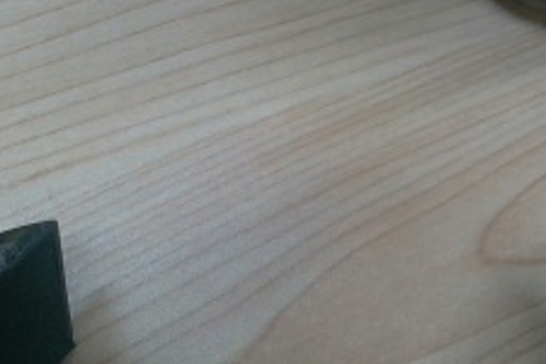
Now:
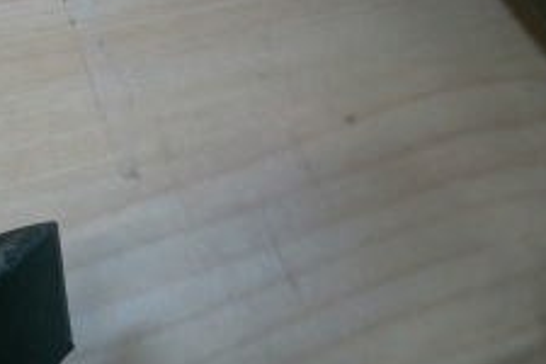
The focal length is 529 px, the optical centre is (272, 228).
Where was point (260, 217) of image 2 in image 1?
out of view
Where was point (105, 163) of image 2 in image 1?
out of view
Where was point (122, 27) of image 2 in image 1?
out of view
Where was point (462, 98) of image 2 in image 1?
out of view
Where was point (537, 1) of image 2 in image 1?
out of view
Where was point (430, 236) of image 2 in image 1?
out of view
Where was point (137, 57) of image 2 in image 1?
out of view
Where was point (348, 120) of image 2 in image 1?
out of view
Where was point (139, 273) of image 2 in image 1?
out of view
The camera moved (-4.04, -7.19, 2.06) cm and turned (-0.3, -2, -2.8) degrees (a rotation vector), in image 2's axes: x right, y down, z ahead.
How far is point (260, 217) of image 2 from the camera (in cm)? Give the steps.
Same point in image 1: out of view, so can't triangulate
Estimated depth ≈ 12.0 cm
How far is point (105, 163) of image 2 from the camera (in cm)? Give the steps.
Same point in image 1: out of view, so can't triangulate
Estimated depth ≈ 12.6 cm
